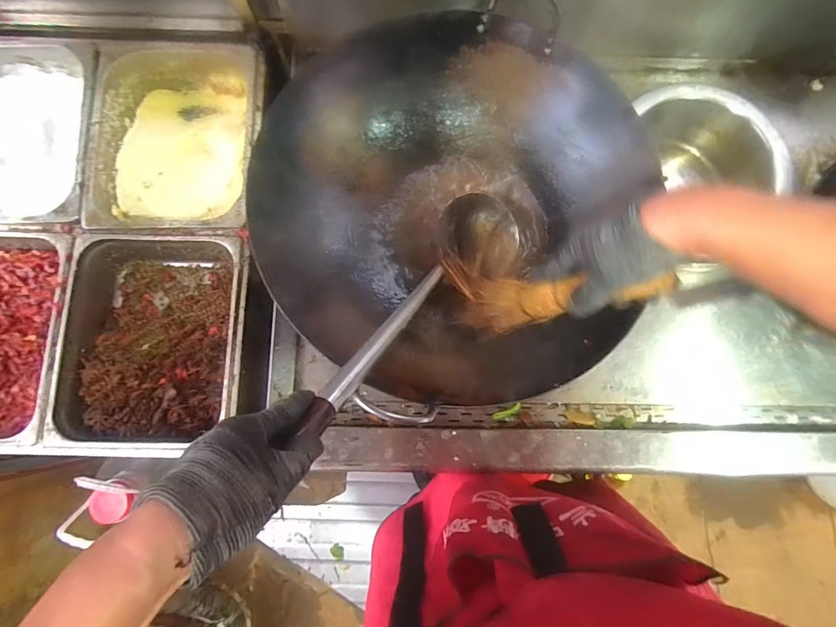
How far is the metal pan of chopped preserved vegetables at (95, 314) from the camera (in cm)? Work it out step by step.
Edges: (144, 235), (144, 456)
True size: about 34.9 cm
Size in the image = 456 - 235 = 221 px
Focal length: about 430 px
Distance from the camera = focal length * true size / size in the image = 430 * 34.9 / 221 = 67.9 cm
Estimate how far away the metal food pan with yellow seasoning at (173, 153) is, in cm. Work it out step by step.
Edges: (169, 43), (169, 229)
True size: about 31.7 cm
Size in the image = 229 - 43 = 186 px
Distance from the camera = focal length * true size / size in the image = 430 * 31.7 / 186 = 73.3 cm
